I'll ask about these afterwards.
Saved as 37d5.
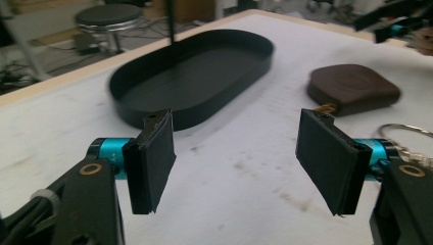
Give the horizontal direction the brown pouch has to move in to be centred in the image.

Left.

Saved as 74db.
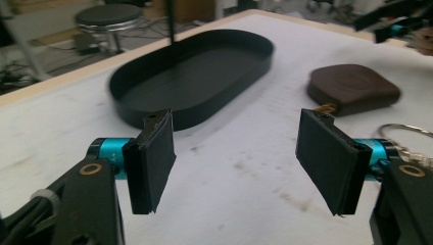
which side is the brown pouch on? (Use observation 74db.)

Right.

